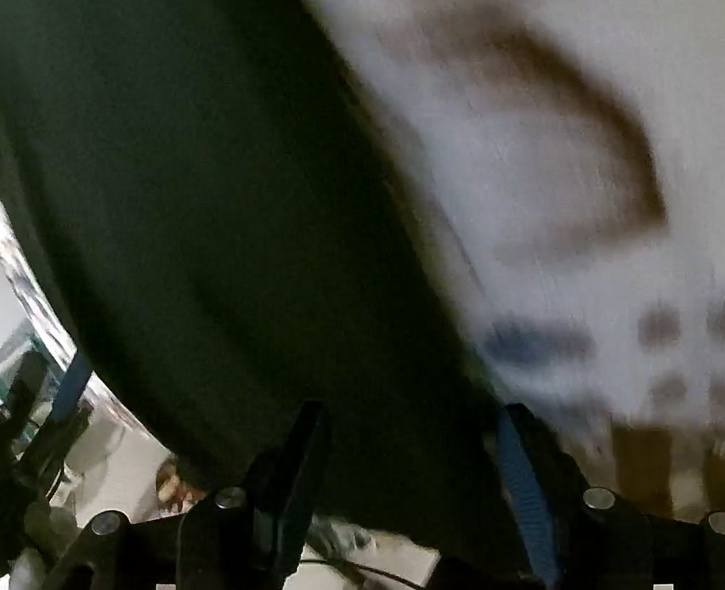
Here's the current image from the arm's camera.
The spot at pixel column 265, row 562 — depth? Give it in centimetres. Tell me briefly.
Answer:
The camera is separated from the spot at pixel column 265, row 562 by 6.7 centimetres.
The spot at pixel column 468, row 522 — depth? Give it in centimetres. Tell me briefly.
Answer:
The camera is separated from the spot at pixel column 468, row 522 by 13.8 centimetres.
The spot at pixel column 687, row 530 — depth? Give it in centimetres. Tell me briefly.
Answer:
The camera is separated from the spot at pixel column 687, row 530 by 5.5 centimetres.
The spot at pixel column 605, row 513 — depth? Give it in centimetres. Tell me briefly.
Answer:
The camera is separated from the spot at pixel column 605, row 513 by 6.1 centimetres.
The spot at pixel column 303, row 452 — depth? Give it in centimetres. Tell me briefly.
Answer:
The camera is separated from the spot at pixel column 303, row 452 by 9.4 centimetres.
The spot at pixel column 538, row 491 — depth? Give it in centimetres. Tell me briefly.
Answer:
The camera is separated from the spot at pixel column 538, row 491 by 7.9 centimetres.
